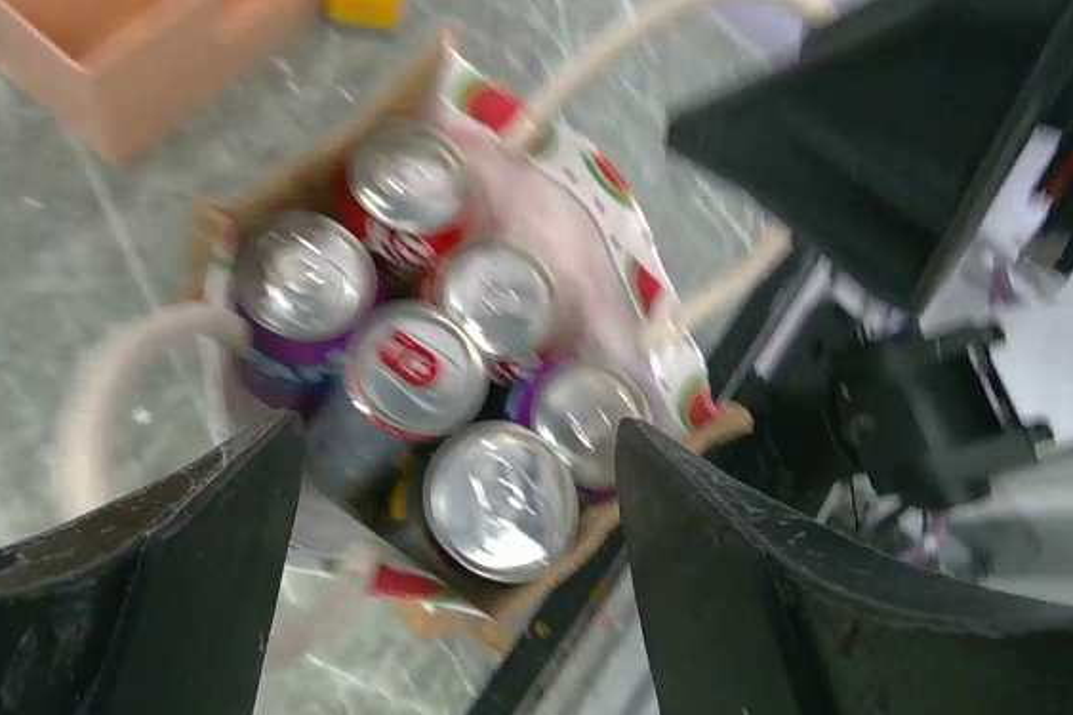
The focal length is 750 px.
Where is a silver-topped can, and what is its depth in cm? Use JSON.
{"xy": [486, 510], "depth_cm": 25.7}
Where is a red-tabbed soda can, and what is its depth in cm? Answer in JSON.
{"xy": [410, 204], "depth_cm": 32.1}
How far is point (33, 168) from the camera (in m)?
0.399
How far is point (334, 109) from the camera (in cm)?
45.6
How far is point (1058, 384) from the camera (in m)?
0.320
